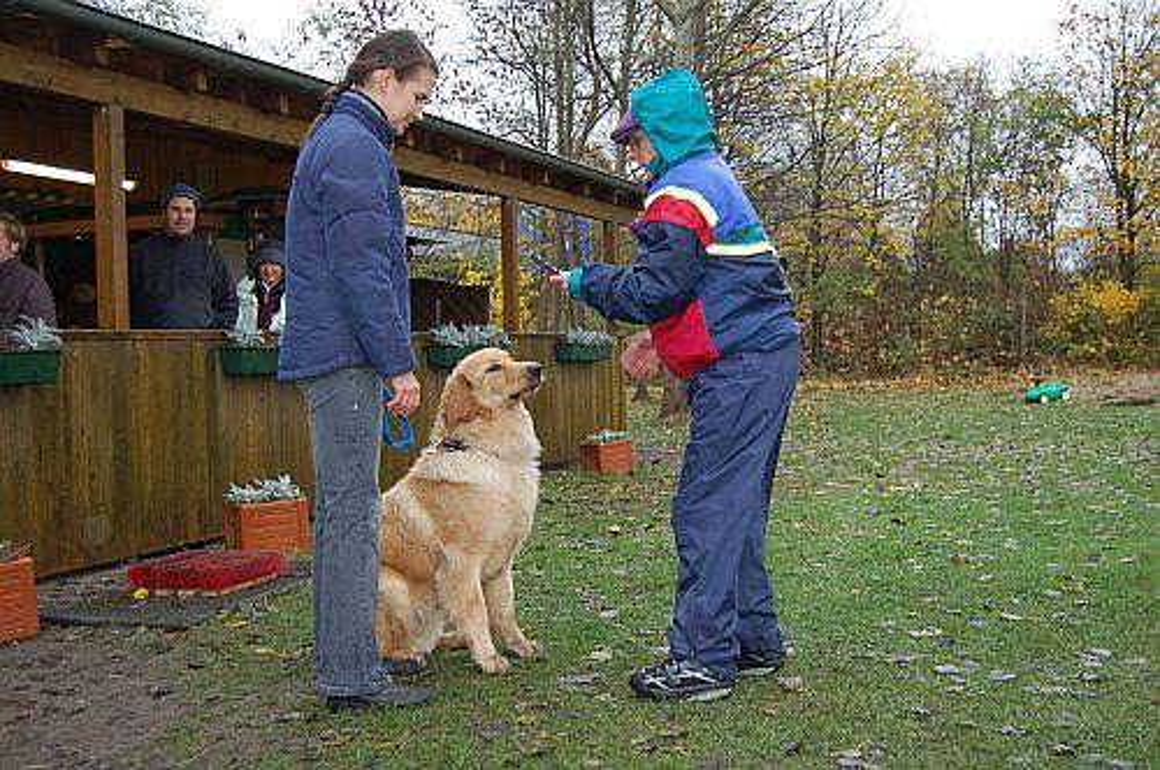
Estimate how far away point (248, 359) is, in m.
7.648
